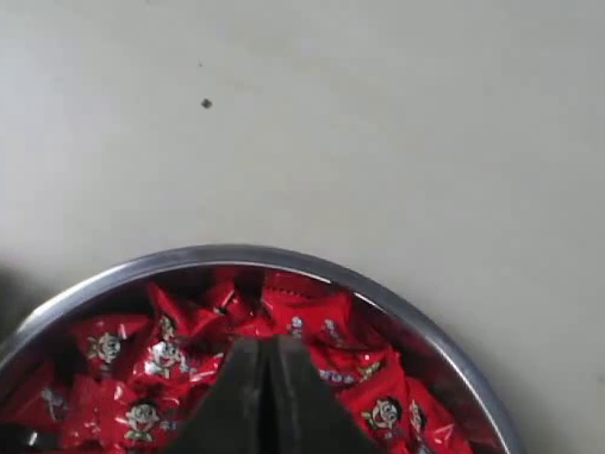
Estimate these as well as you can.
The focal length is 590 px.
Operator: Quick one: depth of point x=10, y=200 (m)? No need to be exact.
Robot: 0.26
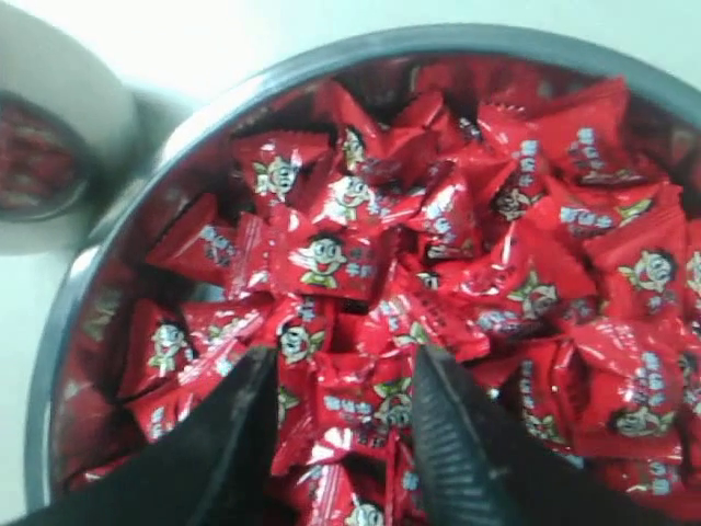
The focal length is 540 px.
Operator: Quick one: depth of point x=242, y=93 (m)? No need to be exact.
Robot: 0.16
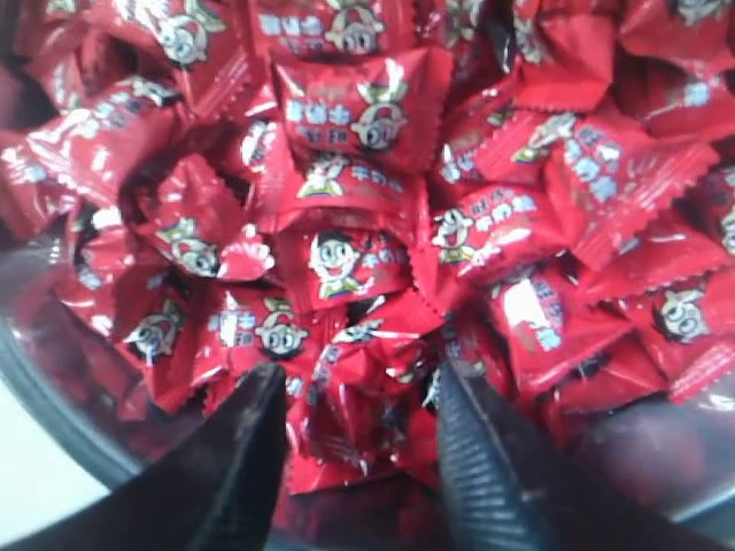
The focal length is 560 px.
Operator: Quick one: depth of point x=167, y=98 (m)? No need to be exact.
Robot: 0.13
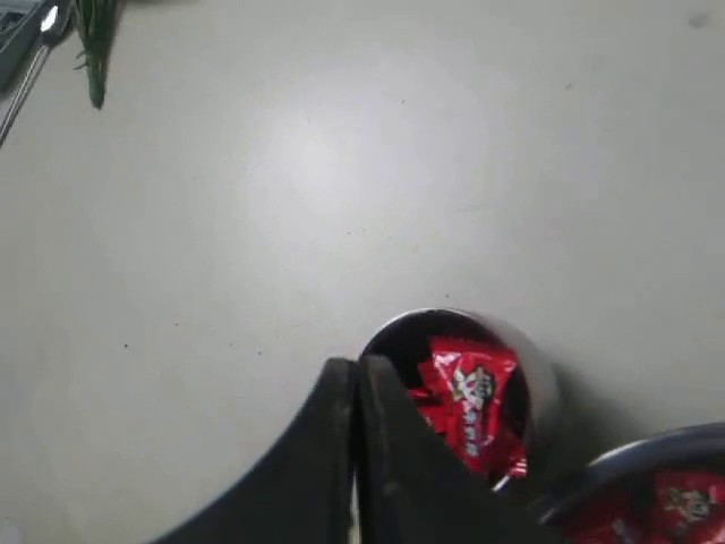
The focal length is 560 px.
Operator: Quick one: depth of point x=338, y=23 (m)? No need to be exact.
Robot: 0.35
